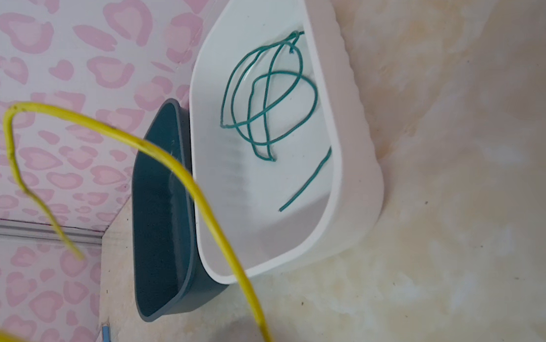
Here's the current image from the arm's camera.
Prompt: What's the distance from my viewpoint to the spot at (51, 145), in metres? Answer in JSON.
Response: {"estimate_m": 0.559}

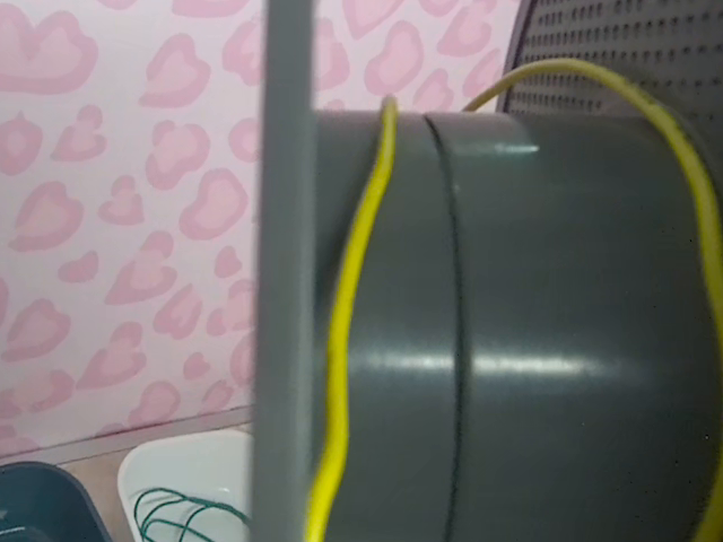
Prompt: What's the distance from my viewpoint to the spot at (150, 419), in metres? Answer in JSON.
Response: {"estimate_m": 0.813}

